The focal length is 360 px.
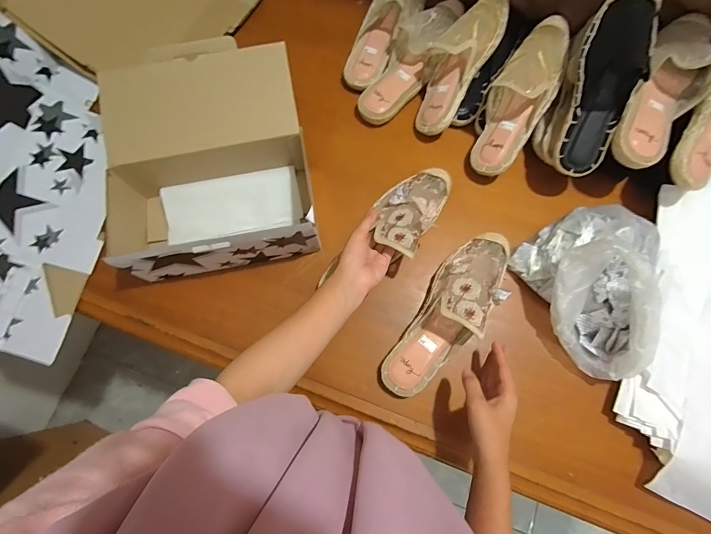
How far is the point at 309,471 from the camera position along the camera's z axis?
223 mm

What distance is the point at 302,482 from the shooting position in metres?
0.212

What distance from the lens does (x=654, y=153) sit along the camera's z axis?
0.531m

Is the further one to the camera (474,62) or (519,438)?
(474,62)

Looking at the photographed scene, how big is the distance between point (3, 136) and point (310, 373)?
64.9cm

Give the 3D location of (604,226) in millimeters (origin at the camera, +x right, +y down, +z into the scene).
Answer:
(333, -53, 508)

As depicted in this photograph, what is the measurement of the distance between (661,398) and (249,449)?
552mm

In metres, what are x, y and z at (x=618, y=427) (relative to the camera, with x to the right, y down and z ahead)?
(0.358, 0.220, 0.509)

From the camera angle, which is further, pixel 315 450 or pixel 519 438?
pixel 519 438

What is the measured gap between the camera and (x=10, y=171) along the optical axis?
0.591 metres

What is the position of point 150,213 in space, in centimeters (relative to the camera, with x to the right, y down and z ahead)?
(-36.5, -9.4, 62.6)

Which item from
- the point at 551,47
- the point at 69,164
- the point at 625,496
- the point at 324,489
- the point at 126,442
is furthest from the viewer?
the point at 69,164

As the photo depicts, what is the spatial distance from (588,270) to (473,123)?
1.003 feet

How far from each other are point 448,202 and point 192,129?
0.413 m

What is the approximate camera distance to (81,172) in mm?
625

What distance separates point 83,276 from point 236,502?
0.581 metres

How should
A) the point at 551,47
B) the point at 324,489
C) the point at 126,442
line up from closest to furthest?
1. the point at 324,489
2. the point at 126,442
3. the point at 551,47

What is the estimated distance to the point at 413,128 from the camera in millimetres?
646

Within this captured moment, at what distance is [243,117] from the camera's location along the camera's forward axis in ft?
1.741

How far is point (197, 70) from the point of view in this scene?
535 mm

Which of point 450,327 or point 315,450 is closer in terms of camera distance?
point 315,450

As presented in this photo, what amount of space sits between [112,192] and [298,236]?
0.916 feet

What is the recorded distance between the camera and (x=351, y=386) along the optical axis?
0.534 meters
